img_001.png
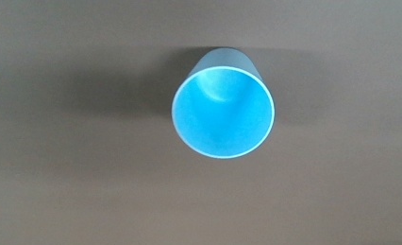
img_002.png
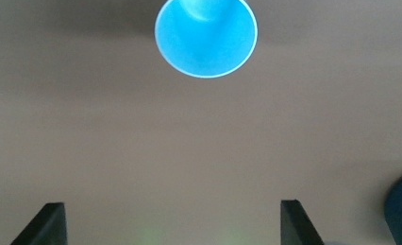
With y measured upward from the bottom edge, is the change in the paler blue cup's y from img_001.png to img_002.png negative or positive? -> Positive.
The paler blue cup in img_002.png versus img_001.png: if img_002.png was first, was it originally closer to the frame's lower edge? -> No.
